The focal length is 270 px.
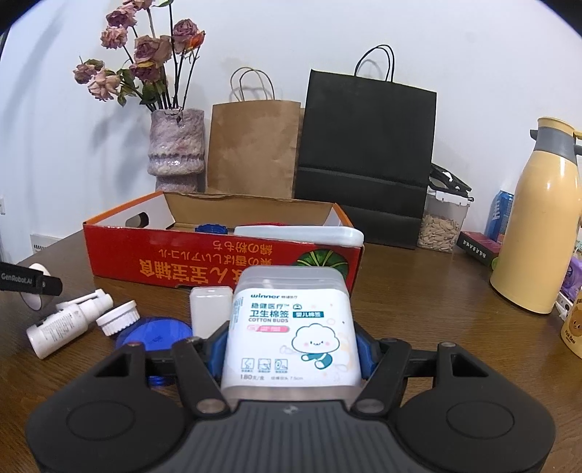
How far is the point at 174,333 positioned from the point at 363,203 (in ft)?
1.34

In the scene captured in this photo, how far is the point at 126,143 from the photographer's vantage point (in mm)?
612

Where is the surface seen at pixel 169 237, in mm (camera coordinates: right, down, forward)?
(-125, -26, 257)

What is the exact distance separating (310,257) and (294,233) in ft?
0.12

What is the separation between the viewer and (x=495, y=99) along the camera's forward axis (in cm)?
44.3

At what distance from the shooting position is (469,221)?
584mm

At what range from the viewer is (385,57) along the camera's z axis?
1.514ft

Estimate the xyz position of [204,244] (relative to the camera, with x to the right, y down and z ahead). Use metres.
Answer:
(-0.087, -0.018, 0.259)

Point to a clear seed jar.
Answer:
[442, 226]

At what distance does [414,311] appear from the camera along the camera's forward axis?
0.29m

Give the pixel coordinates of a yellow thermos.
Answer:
(538,218)

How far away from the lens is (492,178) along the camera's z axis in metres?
0.53

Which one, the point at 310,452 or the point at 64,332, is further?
the point at 64,332

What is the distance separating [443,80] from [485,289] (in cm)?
48.8

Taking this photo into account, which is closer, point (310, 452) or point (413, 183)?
point (310, 452)

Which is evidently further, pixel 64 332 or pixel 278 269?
pixel 64 332

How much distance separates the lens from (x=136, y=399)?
5.1 centimetres

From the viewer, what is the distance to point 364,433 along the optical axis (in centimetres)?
4.6

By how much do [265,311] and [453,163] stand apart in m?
0.64
